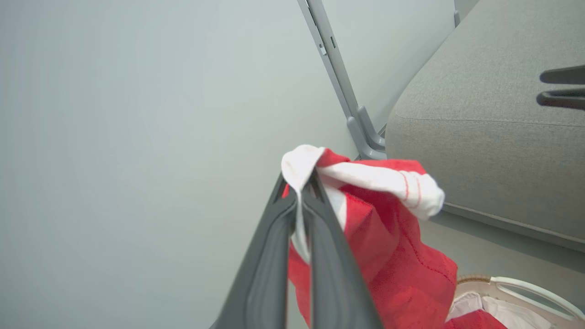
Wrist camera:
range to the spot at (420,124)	443 mm
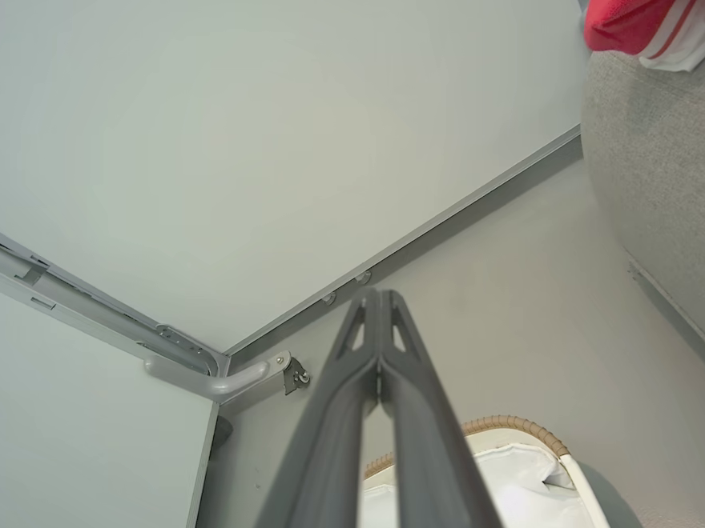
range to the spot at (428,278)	702 mm
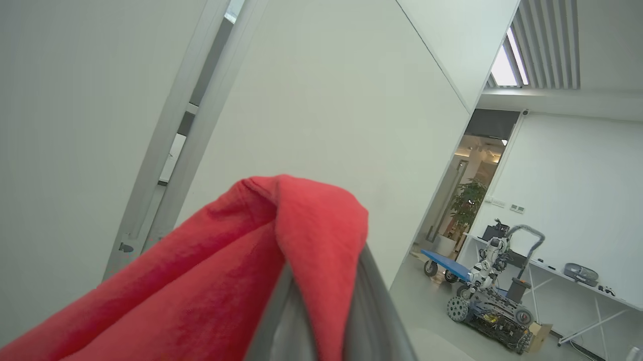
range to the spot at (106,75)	324 mm
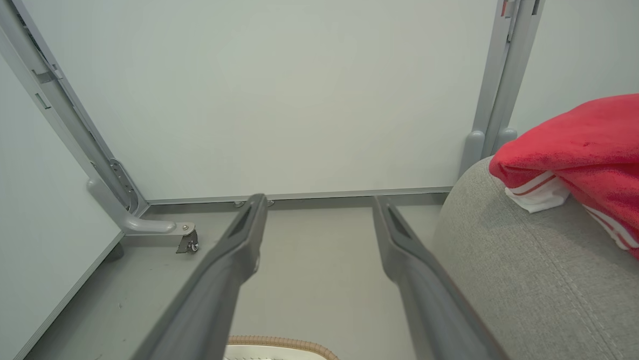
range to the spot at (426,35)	473 mm
